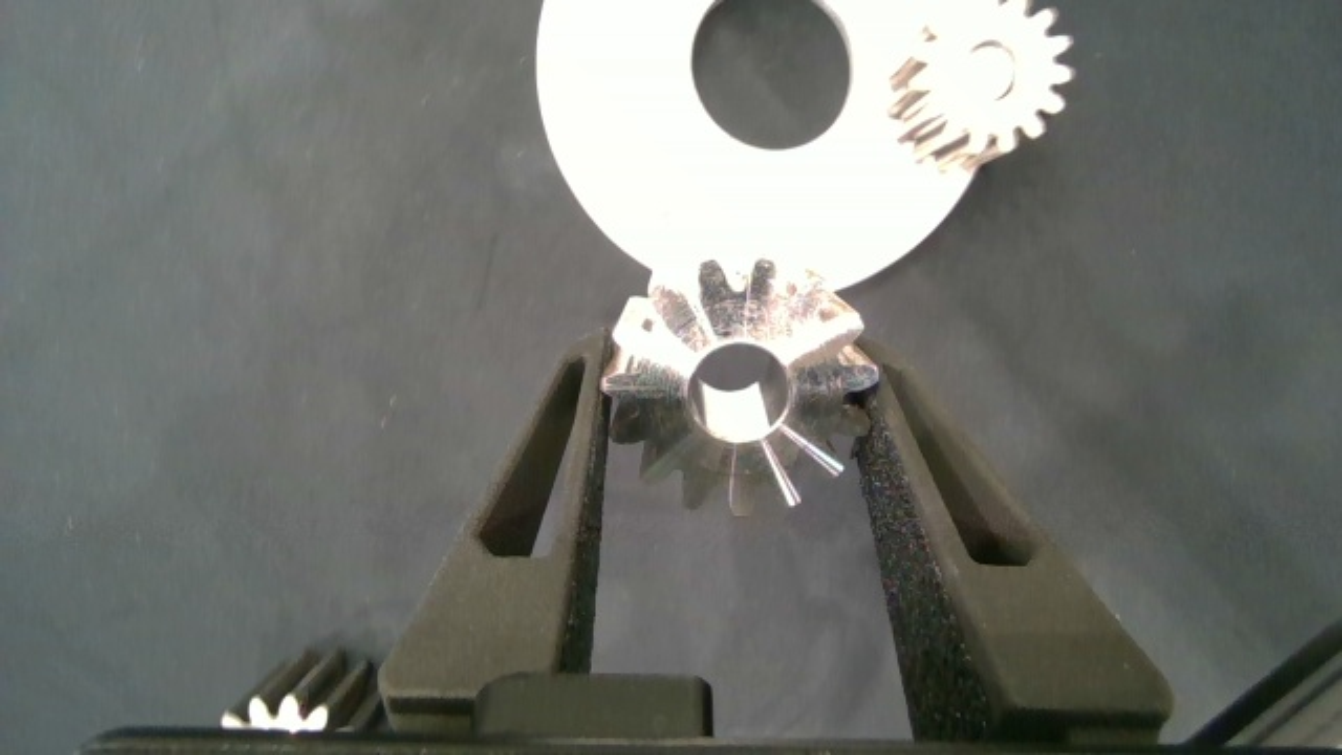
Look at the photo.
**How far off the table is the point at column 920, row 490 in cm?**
13.8

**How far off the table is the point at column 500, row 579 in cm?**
15.1

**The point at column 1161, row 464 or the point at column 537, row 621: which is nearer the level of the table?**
point at column 1161, row 464

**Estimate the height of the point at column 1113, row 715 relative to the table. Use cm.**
16.4

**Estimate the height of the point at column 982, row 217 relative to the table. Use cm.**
0.0

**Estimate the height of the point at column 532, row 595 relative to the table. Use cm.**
15.3

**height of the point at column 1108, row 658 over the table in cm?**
16.0

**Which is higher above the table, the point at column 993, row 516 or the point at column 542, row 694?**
point at column 542, row 694

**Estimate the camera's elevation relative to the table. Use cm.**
22.2

